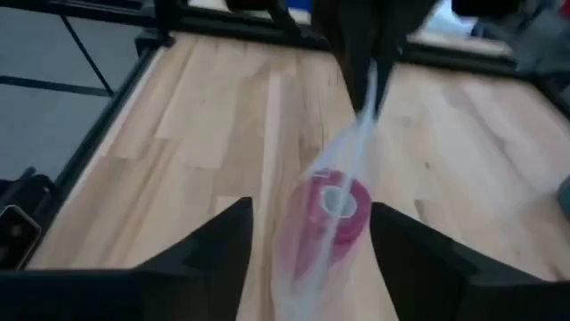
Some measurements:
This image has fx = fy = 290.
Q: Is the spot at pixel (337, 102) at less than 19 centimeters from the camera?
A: no
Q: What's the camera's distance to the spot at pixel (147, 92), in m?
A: approximately 0.39 meters
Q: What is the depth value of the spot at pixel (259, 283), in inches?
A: approximately 10 inches
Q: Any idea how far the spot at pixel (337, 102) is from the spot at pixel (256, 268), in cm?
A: approximately 28 centimeters
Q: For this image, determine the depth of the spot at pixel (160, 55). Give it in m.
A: approximately 0.45 meters
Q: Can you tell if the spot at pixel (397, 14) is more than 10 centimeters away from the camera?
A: yes
